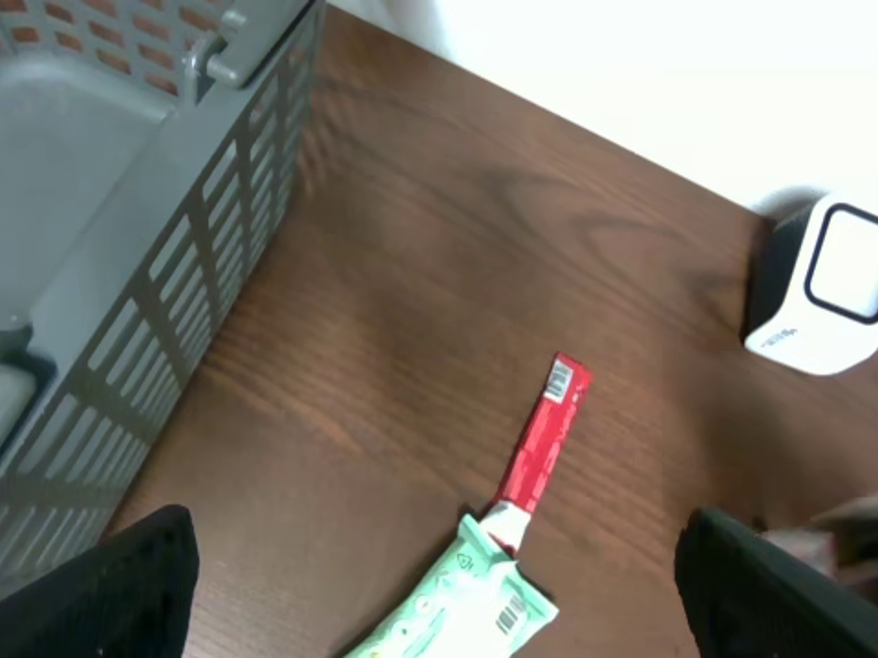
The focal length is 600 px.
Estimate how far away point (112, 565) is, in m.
0.075
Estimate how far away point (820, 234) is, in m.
0.456
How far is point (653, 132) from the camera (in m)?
0.526
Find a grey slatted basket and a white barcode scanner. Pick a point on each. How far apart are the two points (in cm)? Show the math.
Grey slatted basket: pixel (72, 128), depth: about 42.3 cm
White barcode scanner: pixel (833, 256), depth: about 45.6 cm
Gap in the image plane: about 57.6 cm
Depth gap = 45.6 - 42.3 = 3.3 cm
Distance = sqrt(gap in the image plane^2 + depth gap^2) = sqrt(57.6^2 + 3.3^2) = 57.7 cm
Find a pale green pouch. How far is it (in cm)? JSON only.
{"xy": [474, 611], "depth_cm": 36.8}
